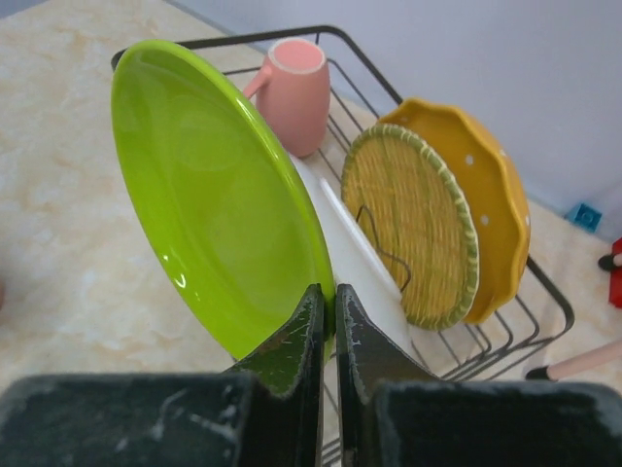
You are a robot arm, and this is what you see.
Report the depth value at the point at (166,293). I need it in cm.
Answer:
40.0 centimetres.
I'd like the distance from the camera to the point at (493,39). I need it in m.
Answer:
0.468 metres.
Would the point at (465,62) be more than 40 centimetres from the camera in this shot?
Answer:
Yes.
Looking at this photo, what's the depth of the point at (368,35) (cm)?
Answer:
54.8 centimetres.
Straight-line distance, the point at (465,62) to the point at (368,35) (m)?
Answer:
0.132 metres.
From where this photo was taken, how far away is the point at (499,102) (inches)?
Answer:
20.1 inches.
